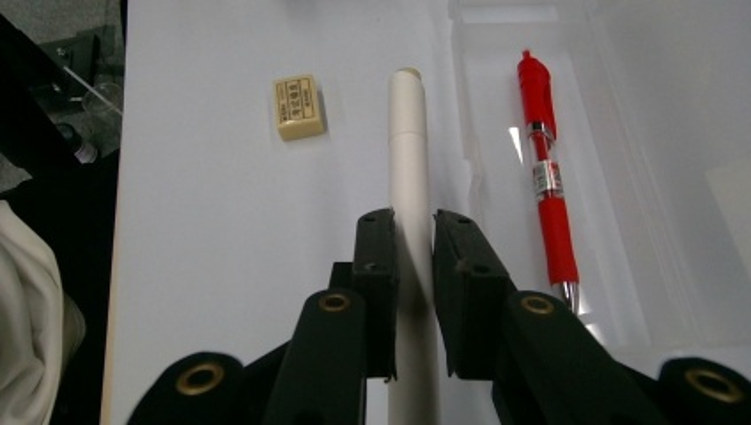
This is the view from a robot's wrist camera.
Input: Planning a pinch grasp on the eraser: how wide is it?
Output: 2.2 centimetres
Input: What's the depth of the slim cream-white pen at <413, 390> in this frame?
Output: 8.2 centimetres
